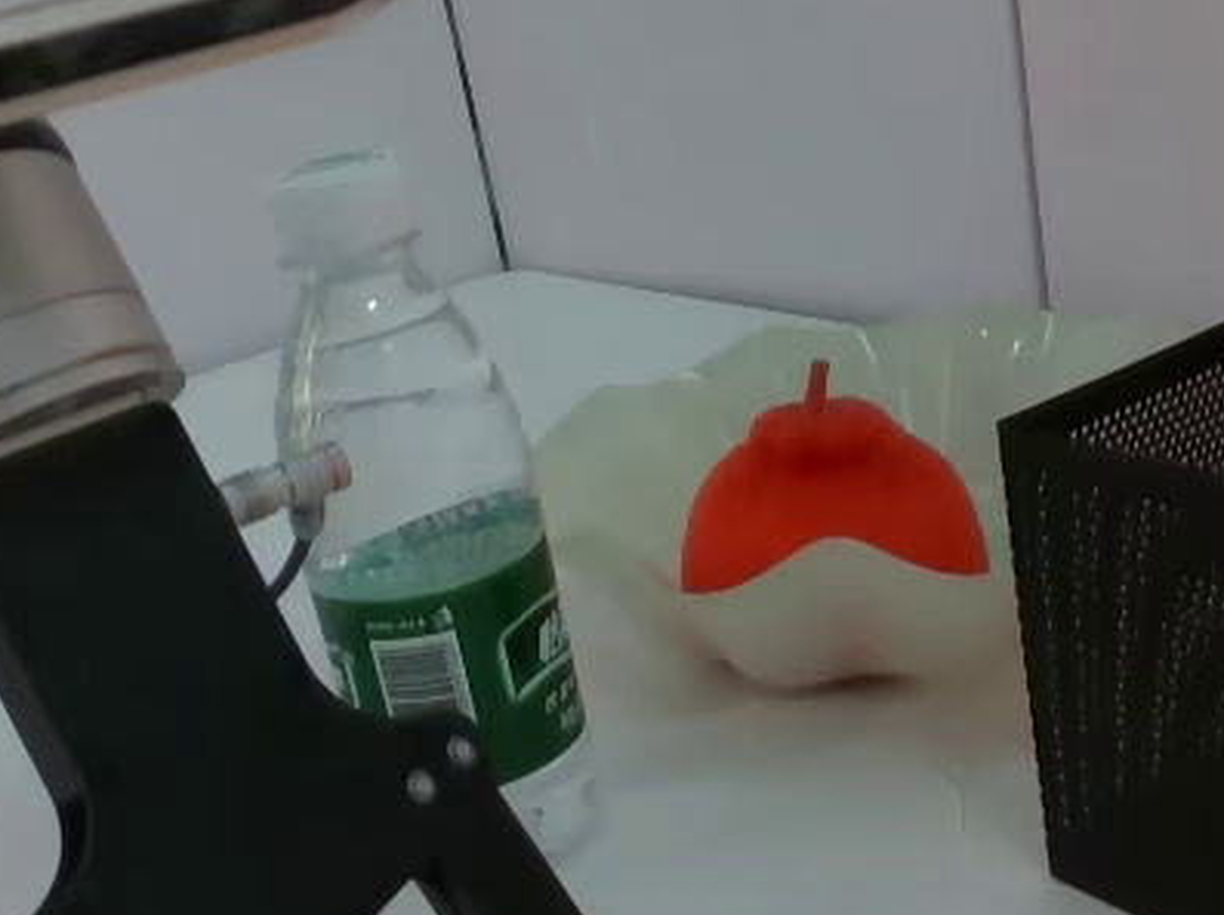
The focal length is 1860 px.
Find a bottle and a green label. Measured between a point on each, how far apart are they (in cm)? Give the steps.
Bottle: pixel (430, 574), depth: about 43.2 cm
Green label: pixel (479, 648), depth: about 43.8 cm
Difference across the image: about 2.1 cm
Depth difference = 43.8 - 43.2 = 0.6 cm
Straight-line distance = sqrt(difference across the image^2 + depth difference^2) = sqrt(2.1^2 + 0.6^2) = 2.2 cm
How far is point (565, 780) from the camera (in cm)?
46.2
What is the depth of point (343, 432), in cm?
43.0
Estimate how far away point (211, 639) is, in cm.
27.9
